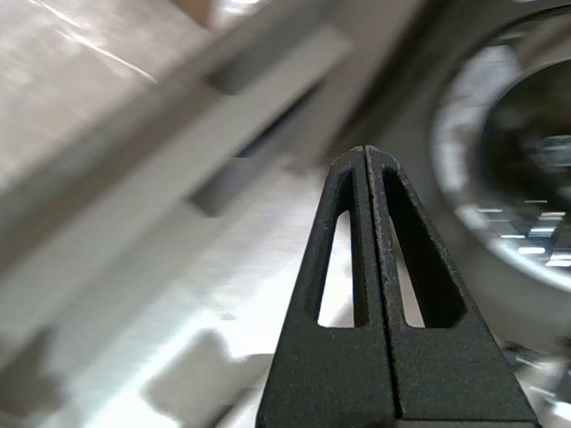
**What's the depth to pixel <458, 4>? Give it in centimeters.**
70.7 cm.

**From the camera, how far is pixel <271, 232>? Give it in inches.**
49.3 in.

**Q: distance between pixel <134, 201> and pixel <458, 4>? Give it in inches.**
19.9 in.

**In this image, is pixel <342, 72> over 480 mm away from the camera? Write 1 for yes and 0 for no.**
1

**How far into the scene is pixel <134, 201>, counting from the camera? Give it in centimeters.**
73.0 cm.

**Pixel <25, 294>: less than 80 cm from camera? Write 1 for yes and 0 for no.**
1

